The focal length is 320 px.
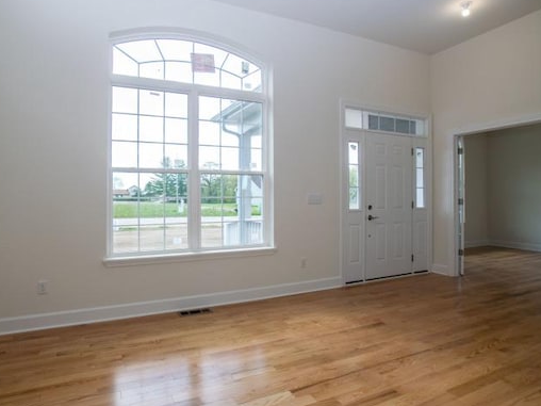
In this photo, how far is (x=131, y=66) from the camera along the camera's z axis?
11.1ft

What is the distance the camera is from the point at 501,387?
2.22 m

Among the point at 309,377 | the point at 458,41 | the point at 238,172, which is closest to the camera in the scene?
the point at 309,377

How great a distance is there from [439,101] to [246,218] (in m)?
3.78

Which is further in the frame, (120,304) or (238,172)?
(238,172)

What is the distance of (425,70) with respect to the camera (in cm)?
542

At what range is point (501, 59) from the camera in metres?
4.60

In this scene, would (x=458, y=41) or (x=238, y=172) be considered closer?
(x=238, y=172)

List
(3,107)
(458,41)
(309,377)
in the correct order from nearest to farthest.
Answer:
(309,377) → (3,107) → (458,41)

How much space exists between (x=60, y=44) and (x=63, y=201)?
60.3 inches

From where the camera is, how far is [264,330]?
9.93 ft

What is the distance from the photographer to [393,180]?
5.07 metres

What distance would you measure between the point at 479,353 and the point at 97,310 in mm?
3457

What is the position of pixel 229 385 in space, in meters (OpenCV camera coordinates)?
(-0.28, 1.22, 2.12)

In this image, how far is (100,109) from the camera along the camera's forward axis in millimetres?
3125

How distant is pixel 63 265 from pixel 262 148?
258 centimetres

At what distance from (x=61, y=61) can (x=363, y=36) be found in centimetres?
392

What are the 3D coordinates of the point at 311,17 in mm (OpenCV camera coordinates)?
(512, -2373, 4130)

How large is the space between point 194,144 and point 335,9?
239 centimetres

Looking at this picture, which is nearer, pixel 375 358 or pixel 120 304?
pixel 375 358

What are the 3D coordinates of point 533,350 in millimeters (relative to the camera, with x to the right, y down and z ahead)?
(2129, 1199, 2768)

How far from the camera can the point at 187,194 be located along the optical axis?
12.0ft

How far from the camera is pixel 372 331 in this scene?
3.07 m
